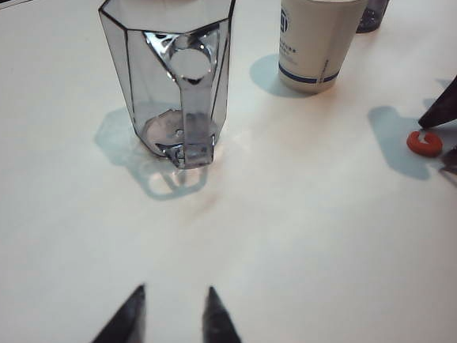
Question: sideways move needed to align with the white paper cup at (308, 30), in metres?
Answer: Best guess: 0.082 metres to the right.

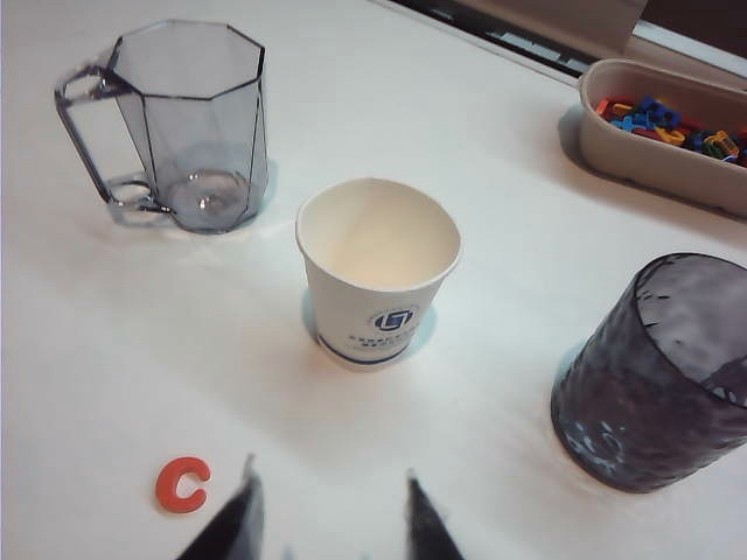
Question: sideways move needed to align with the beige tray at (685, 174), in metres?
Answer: Best guess: 0.222 metres to the right.

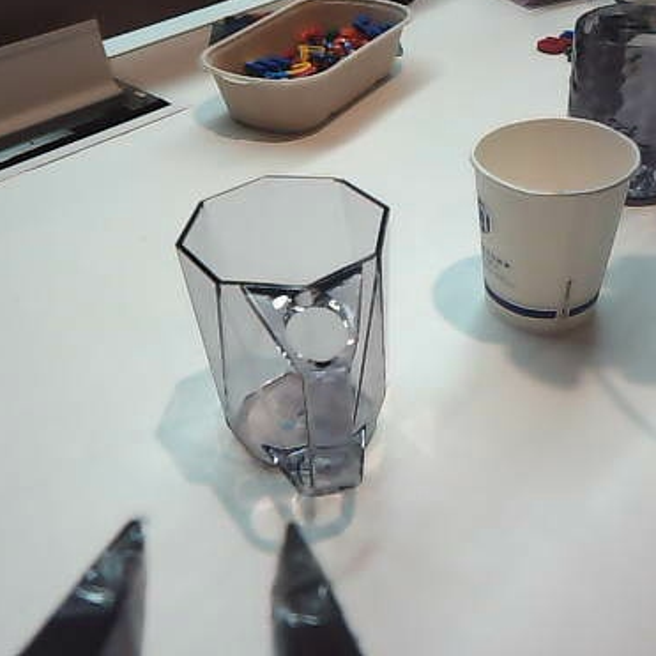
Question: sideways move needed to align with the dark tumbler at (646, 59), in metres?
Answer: Best guess: 0.194 metres to the right.

